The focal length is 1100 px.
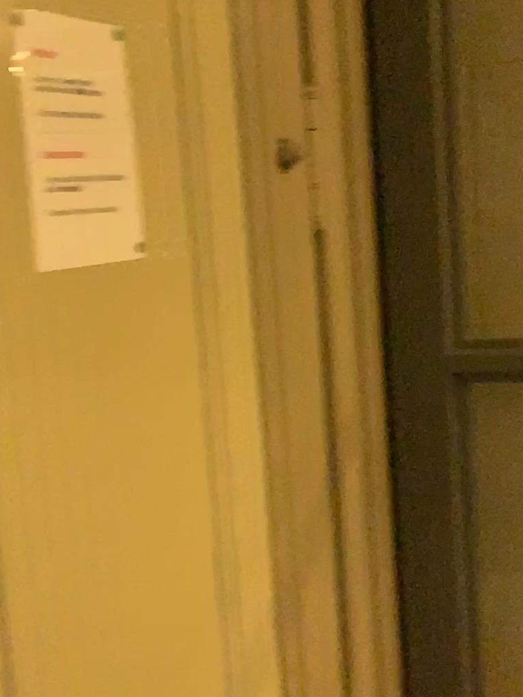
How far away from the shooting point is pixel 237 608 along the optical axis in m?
1.73

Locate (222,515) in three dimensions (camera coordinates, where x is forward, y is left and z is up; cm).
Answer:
(169, 6, -26)

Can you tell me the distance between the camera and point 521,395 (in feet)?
7.09

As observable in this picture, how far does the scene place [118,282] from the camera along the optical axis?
1.46 metres

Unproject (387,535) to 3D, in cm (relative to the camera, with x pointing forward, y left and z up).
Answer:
(209, -24, -36)

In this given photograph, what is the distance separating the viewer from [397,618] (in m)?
2.13

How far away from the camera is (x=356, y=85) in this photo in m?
1.99

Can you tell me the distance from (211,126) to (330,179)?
404 millimetres

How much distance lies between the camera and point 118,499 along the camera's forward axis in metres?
1.47

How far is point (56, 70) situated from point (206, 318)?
0.45m

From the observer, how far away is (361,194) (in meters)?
2.00

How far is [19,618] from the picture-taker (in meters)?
1.30

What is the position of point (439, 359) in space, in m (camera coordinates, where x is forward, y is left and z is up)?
(2.09, -0.34, -0.02)

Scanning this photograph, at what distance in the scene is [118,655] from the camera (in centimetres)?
147
